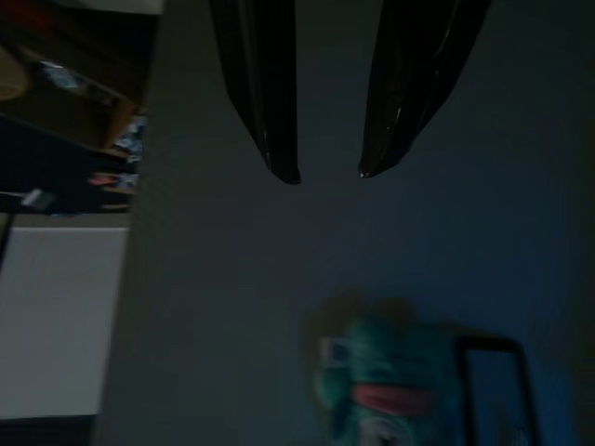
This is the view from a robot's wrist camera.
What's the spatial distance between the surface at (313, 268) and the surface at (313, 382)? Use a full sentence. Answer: Between the surface at (313, 268) and the surface at (313, 382), the distance is 7.5 centimeters.
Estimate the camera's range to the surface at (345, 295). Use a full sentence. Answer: Along the camera's viewing axis, the surface at (345, 295) is 25.6 centimeters out.
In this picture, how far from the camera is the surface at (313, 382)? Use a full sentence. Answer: The z-distance from the camera to the surface at (313, 382) is 23.3 centimeters.
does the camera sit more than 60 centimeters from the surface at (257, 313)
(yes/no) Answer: no
